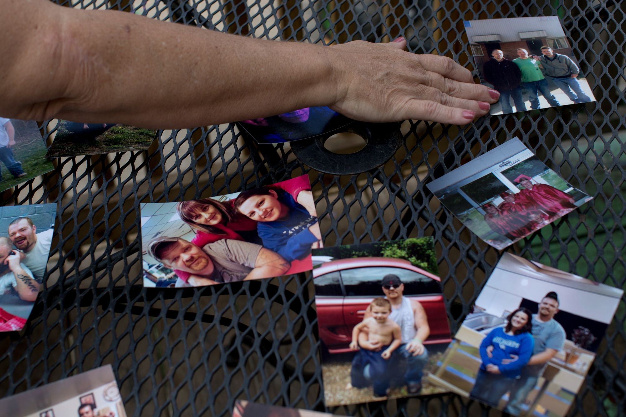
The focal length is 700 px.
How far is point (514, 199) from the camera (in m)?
0.61
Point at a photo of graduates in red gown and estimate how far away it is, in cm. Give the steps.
Location: (505, 194)
Endpoints: (428, 188), (591, 198)
Apparent size = √((591 − 428)² + (198 − 188)²) = 163 px
Actual size ≈ 14.4 cm
Distance from the camera = focal length × actual size ÷ apparent size = 700 × 14.4 ÷ 163 = 61.8 cm
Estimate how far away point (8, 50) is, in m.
0.52
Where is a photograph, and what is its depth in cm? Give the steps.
Location: (230, 236)
Endpoints: (141, 252), (316, 221)
Apparent size = √((316 − 141)² + (252 − 221)²) = 178 px
Actual size ≈ 15.5 cm
Distance from the camera = focal length × actual size ÷ apparent size = 700 × 15.5 ÷ 178 = 61.0 cm
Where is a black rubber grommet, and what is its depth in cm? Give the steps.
Location: (356, 160)
Endpoints: (297, 158), (401, 140)
Apparent size = √((401 − 297)² + (158 − 140)²) = 106 px
Actual size ≈ 9.9 cm
Distance from the camera = focal length × actual size ÷ apparent size = 700 × 9.9 ÷ 106 = 65.4 cm
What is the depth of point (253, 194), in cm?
63.8
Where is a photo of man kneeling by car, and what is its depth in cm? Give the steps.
Location: (379, 320)
Endpoints: (374, 400), (384, 242)
Apparent size = √((384 − 374)² + (400 − 242)²) = 158 px
Actual size ≈ 12.5 cm
Distance from the camera = focal length × actual size ÷ apparent size = 700 × 12.5 ÷ 158 = 55.4 cm
